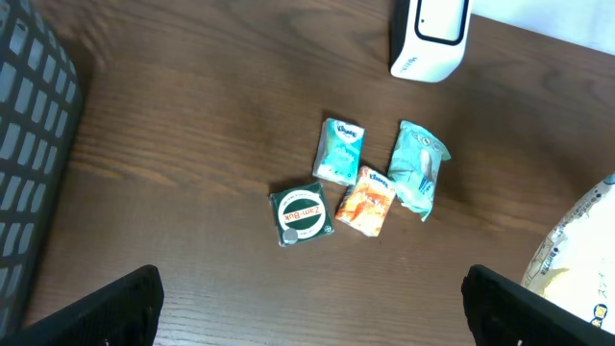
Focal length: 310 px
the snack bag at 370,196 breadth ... 5.4 centimetres
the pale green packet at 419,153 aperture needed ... 6.0 centimetres
